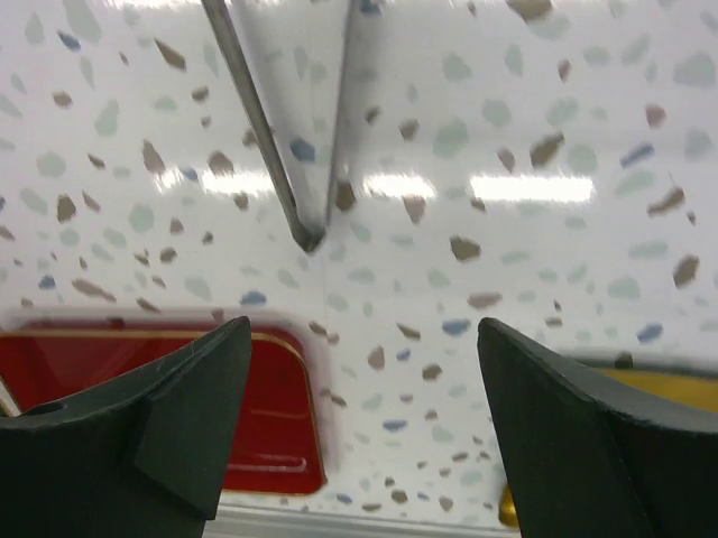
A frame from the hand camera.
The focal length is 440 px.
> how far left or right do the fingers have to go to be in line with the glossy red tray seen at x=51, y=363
That's 246 mm to the left.
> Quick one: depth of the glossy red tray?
Looks like 340 mm.
